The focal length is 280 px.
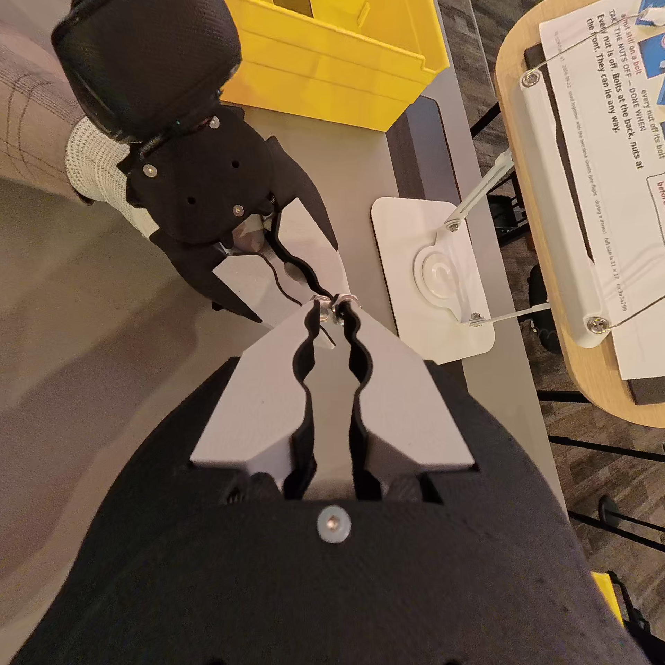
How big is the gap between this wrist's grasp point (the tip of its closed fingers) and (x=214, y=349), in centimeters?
15.3

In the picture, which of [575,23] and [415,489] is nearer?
[415,489]

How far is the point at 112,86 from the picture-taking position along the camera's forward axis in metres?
0.07

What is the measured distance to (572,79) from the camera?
21.2 centimetres

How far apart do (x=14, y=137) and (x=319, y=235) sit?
179mm

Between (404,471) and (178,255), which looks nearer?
(404,471)

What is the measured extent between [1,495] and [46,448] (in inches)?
1.34

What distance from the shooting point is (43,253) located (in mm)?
219

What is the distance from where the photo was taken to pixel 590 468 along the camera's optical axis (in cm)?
222.1

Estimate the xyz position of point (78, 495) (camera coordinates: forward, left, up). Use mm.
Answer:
(202, 184, -118)

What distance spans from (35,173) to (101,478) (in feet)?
0.69

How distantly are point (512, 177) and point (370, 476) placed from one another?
2.22 m

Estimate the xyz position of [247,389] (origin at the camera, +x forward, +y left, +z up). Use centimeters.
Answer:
(8.2, 2.5, -1.7)

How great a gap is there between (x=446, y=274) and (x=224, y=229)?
308 millimetres

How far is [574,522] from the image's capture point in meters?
2.02

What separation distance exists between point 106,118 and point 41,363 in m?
0.22

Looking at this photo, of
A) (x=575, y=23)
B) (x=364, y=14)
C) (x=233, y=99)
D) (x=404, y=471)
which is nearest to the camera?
(x=404, y=471)

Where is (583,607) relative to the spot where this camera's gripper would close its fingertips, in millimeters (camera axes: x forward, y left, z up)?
(-109, -39, -58)

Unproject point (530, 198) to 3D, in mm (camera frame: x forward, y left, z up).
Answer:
(225, -160, 108)

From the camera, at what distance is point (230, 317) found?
266mm

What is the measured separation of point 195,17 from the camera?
68 millimetres

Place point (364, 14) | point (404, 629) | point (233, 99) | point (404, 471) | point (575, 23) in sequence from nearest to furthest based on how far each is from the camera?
point (404, 629) → point (404, 471) → point (575, 23) → point (233, 99) → point (364, 14)

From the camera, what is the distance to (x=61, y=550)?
19.3 centimetres

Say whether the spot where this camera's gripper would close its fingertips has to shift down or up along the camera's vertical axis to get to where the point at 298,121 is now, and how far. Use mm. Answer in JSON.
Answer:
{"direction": "up", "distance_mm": 240}

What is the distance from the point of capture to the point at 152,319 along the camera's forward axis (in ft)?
0.79

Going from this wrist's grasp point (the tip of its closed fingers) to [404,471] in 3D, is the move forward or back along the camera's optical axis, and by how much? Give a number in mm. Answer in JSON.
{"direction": "back", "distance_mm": 87}

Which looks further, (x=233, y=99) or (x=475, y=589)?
(x=233, y=99)
